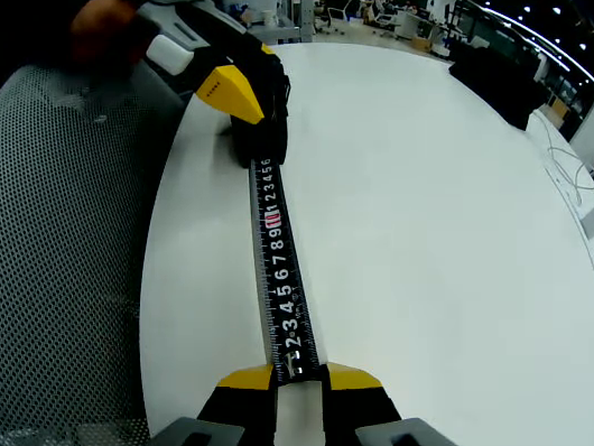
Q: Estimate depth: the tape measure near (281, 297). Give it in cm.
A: The camera is 13.5 cm from the tape measure near (281, 297).
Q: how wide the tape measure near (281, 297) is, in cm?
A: About 2.5 cm across.
